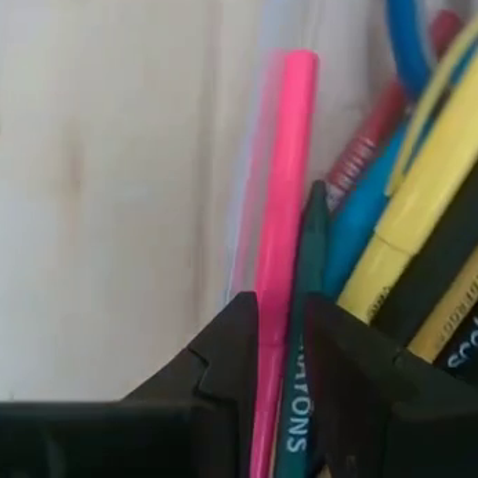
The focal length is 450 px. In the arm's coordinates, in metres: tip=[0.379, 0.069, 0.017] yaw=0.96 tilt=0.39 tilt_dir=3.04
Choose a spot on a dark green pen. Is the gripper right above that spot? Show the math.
Dark green pen: at (304, 354)
Spot straight below the gripper: (283, 305)
Offset right in the image: about 0.007 m
Offset up in the image: about -0.008 m
Image right, in the arm's axes = (cos(yaw), sin(yaw)) = (cos(0.96), sin(0.96)) = (0.574, 0.819)
Image up, in the arm's axes = (-sin(yaw), cos(yaw)) = (-0.819, 0.574)
Move = offset right * image right + offset up * image up = 0.007 * (0.574, 0.819) + (-0.008) * (-0.819, 0.574) = (0.011, 0.001) m
Target = tip + move = (0.379, 0.069) + (0.011, 0.001) = (0.390, 0.070) m
Distance to move = sqrt(0.011^2 + 0.001^2) = 0.011 m
Lined up (within 0.02 m)? 0.011 < 0.02, so yes
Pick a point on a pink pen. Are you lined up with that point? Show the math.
Pink pen: at (279, 188)
Spot straight below the gripper: (283, 305)
Offset right in the image: about -0.001 m
Offset up in the image: about 0.030 m
Image right, in the arm's axes = (cos(yaw), sin(yaw)) = (cos(0.96), sin(0.96)) = (0.574, 0.819)
Image up, in the arm's axes = (-sin(yaw), cos(yaw)) = (-0.819, 0.574)
Move = offset right * image right + offset up * image up = -0.001 * (0.574, 0.819) + 0.030 * (-0.819, 0.574) = (-0.025, 0.016) m
Target = tip + move = (0.379, 0.069) + (-0.025, 0.016) = (0.354, 0.085) m
Distance to move = sqrt((-0.025)^2 + 0.016^2) = 0.030 m
Lined up (within 0.02 m)? 0.030 >= 0.02, so no
